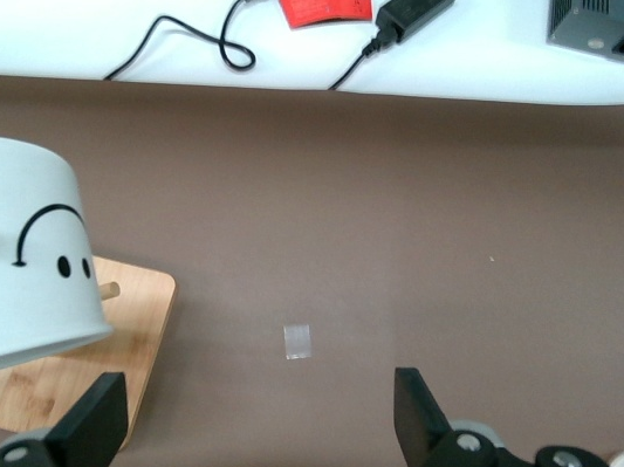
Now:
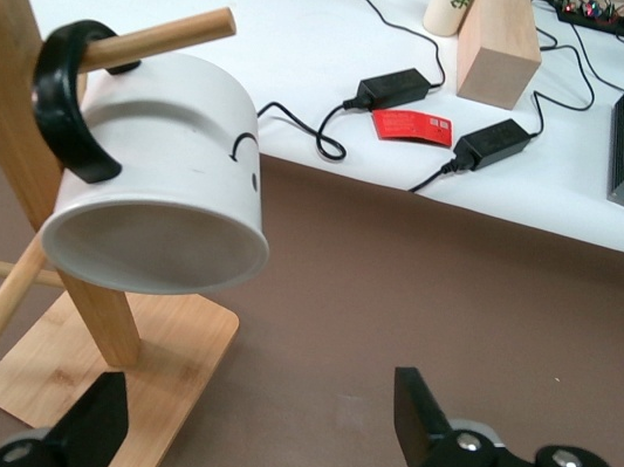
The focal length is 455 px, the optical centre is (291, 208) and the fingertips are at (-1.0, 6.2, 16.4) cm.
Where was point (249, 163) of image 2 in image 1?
[50, 248]
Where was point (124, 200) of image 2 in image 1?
out of view
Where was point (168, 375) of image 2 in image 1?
[118, 351]
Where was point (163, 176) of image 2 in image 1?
out of view
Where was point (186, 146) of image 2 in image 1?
out of view
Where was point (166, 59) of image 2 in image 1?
out of view
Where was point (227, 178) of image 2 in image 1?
[16, 295]
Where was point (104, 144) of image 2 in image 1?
out of view
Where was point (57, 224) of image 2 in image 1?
out of view
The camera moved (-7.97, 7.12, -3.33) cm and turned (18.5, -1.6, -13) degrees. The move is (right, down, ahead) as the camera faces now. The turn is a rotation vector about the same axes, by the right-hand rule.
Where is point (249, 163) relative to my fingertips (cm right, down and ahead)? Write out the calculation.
In image 1: (50, 248)
Lens distortion: small
With the camera's turn undone = (50, 248) rotated by (-18.5, 1.6, 13) degrees = (31, 343)
Disparity in x = 31 − 249 = -218 px
Pixels from centre = 31 − 291 = -260 px
Depth = (focal length × move right − pixels from centre × move ahead) / disparity = (455 × (-7.97) − (-260) × (-3.33)) / (-218) = (-3626.35 − 865.8) / (-218) = -4492.15 / (-218) = 20.6 cm
Right of the camera = (x − centre x) × depth / focal length = (249 − 291) × 20.6 / 455 = -1.9 cm
Down from the camera = (y − centre y) × depth / focal length = (163 − 208) × 20.6 / 455 = -2.0 cm
From the fingertips = (right, down, depth) − fingertips = (-1.9, -2.0, 20.6) − (-1.0, 6.2, 16.4) = (-0.9, -8.2, 4.2) cm
Between the fingers? no
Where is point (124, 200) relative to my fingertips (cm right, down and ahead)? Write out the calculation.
In image 1: out of view, so can't triangulate
Estimated depth ≈ 16.0 cm
Right of the camera = (x − centre x) × depth / focal length = (124 − 291) × 16.0 / 455 = -5.9 cm
Down from the camera = (y − centre y) × depth / focal length = (200 − 208) × 16.0 / 455 = -0.3 cm
From the fingertips = (right, down, depth) − fingertips = (-5.9, -0.3, 16.0) − (-1.0, 6.2, 16.4) = (-4.9, -6.5, -0.4) cm
Between the fingers? no
